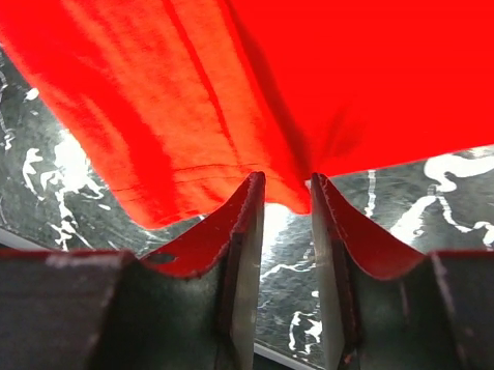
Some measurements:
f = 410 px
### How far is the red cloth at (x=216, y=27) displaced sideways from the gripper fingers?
Left: 2.4 centimetres

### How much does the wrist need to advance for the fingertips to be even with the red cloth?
3.6 centimetres

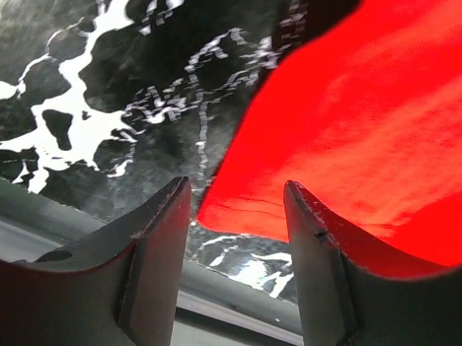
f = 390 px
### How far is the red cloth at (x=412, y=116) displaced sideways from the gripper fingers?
Right: 7.4 centimetres

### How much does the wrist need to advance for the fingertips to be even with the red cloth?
3.1 centimetres

